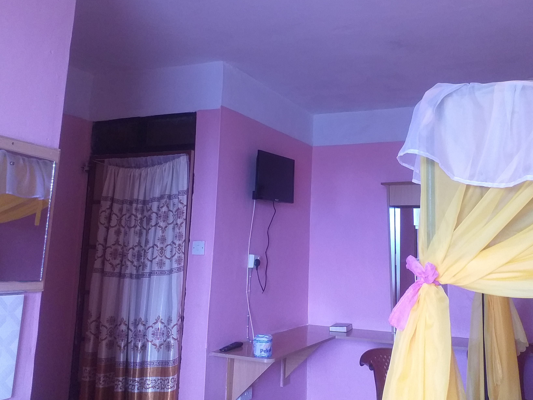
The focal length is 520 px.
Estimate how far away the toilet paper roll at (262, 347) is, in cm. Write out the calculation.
Opposite edges: (262, 334), (262, 357)
Physical span ≈ 13.7 cm
Span in the image = 357 - 334 = 23 px
Depth = focal length × physical span / span in the image = 520 × 13.7 / 23 = 309.7 cm
